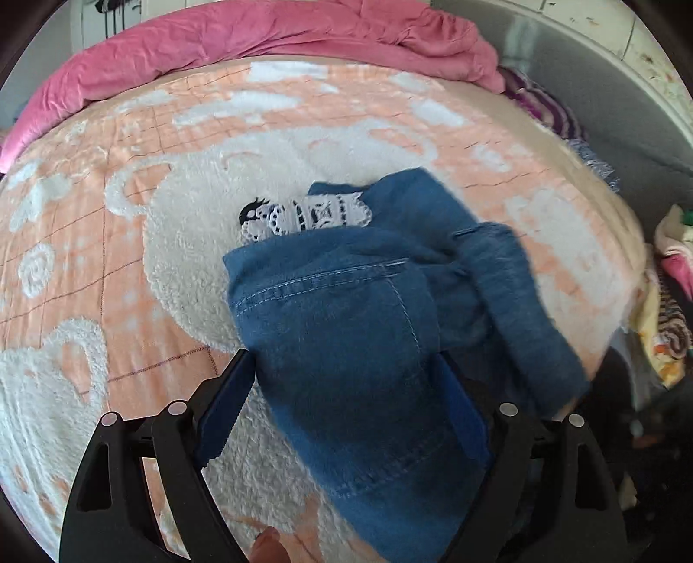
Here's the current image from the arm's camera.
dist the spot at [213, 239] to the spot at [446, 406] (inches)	6.8
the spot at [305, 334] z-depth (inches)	4.2
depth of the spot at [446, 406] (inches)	3.7
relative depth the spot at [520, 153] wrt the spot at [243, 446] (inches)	10.4
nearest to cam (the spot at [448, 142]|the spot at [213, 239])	spot at [213, 239]
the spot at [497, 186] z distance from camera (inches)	10.9
